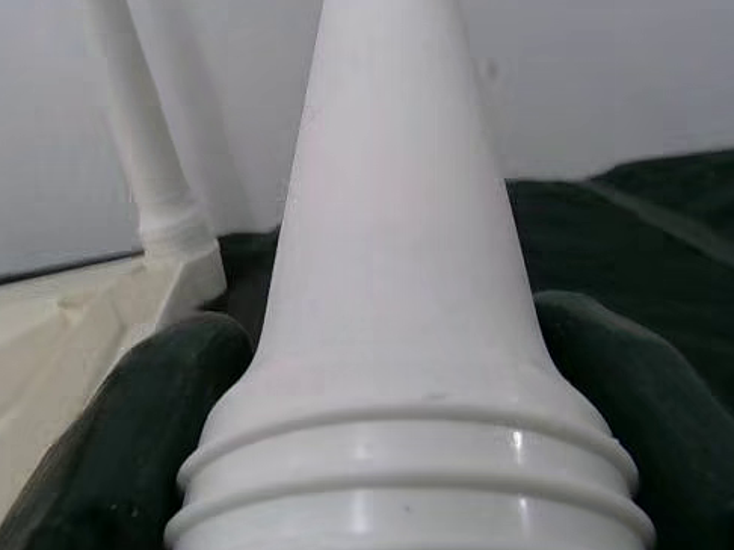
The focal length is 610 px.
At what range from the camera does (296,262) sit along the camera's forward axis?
0.073m

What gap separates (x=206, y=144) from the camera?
22.19 inches

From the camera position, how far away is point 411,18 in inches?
3.61

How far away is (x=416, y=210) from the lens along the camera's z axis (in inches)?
2.78

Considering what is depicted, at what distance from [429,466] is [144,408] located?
0.031 m

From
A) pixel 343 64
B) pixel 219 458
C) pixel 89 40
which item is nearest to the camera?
pixel 219 458

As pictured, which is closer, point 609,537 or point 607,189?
point 609,537

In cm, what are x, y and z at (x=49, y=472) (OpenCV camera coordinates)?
(-3.3, 2.0, 6.1)

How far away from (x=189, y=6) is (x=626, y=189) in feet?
1.372

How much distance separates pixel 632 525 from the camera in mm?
68

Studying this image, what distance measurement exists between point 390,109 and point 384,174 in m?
0.011

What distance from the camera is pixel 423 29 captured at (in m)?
0.091

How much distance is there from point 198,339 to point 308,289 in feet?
0.051

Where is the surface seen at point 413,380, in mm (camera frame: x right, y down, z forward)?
(5, 11, 63)

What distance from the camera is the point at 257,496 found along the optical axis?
2.42 inches

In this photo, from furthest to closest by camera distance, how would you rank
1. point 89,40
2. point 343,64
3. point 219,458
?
1. point 89,40
2. point 343,64
3. point 219,458

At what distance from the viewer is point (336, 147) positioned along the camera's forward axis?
0.079 metres

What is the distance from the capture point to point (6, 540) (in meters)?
0.061

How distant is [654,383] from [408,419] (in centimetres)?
2.7

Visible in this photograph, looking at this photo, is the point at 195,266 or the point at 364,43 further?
the point at 195,266

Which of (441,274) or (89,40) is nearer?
(441,274)

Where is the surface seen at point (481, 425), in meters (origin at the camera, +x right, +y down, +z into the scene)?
(0.012, 0.016, 0.066)
